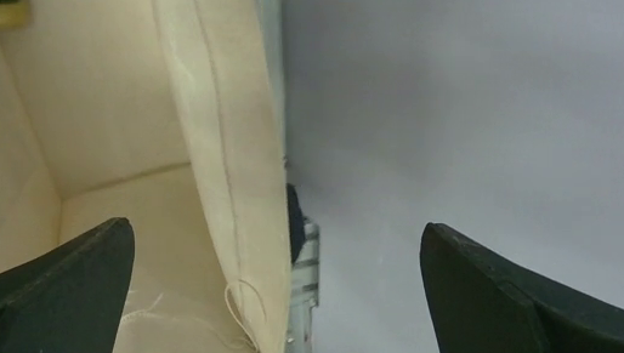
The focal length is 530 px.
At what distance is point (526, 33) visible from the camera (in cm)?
25.2

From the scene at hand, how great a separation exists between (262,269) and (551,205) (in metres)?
0.14

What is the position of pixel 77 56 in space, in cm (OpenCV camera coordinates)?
(-17.7, -9.0, 38.6)

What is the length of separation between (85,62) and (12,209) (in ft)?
0.41

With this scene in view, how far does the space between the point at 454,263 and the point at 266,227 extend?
110 millimetres

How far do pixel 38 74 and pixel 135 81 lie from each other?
7.0cm

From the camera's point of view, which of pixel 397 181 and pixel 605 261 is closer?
pixel 605 261

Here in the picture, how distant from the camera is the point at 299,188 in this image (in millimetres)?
527

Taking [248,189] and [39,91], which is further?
[39,91]

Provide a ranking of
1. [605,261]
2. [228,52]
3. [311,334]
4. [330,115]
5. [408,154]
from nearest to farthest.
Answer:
[228,52] → [605,261] → [408,154] → [330,115] → [311,334]

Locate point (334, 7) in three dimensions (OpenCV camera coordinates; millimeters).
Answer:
(17, -129, 401)

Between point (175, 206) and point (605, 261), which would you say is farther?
point (175, 206)

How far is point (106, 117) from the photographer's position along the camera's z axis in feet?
1.34

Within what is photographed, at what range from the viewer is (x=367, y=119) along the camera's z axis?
0.39m

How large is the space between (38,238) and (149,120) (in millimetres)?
126

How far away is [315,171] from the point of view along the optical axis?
0.49 meters

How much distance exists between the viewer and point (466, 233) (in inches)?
12.34

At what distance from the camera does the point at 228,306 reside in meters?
0.24

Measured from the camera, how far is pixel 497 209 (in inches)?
11.37

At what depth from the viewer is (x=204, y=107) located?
209mm

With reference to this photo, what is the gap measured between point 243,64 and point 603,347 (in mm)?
153

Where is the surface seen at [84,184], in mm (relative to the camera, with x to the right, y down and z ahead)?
(-186, 7, 422)

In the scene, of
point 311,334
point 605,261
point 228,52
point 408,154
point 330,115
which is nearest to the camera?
point 228,52
